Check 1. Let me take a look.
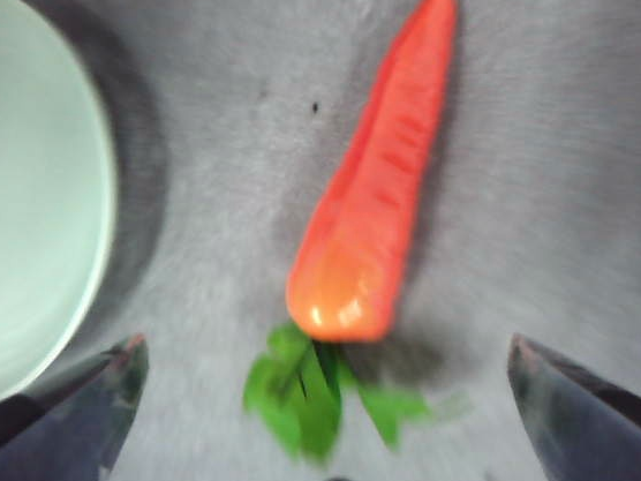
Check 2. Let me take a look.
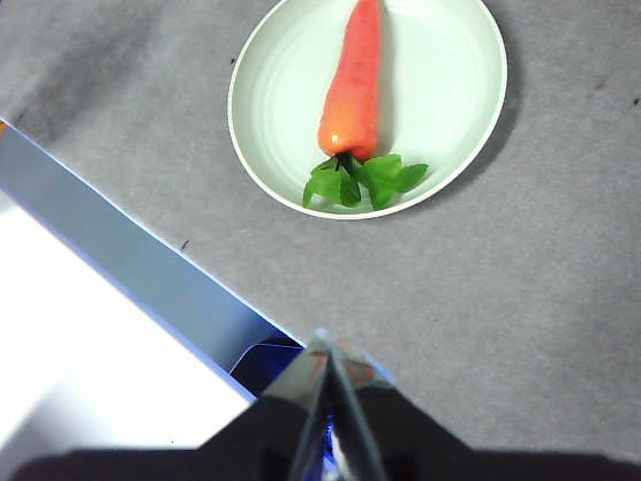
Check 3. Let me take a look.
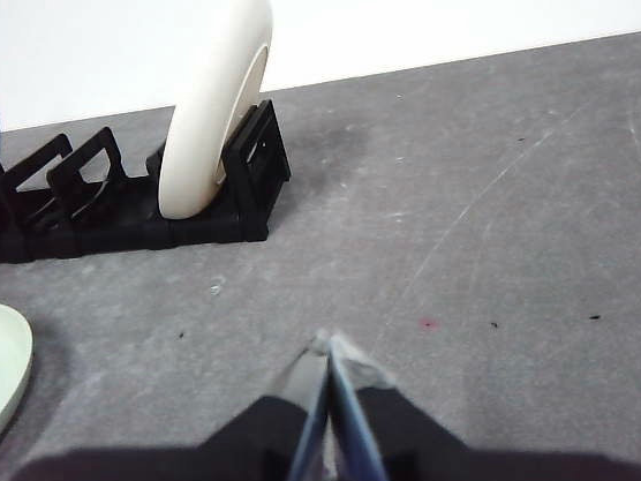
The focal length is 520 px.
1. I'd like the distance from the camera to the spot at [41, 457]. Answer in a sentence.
The depth is 28 cm.
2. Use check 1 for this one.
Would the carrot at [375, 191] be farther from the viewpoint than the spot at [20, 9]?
No.
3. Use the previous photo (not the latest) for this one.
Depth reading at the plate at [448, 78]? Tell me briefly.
37 cm, roughly.
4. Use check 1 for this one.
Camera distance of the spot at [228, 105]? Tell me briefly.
About 23 cm from the camera.
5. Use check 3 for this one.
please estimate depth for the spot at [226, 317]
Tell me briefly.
Approximately 35 cm.
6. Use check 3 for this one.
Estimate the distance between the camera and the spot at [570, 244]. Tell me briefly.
Maybe 34 cm.
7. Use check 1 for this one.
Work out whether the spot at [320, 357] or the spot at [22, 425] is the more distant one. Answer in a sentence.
That's the spot at [320, 357].
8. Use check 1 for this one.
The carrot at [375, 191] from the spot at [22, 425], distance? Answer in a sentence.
I get 13 cm.
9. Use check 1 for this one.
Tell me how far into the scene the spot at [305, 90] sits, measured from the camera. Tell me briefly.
22 cm, roughly.
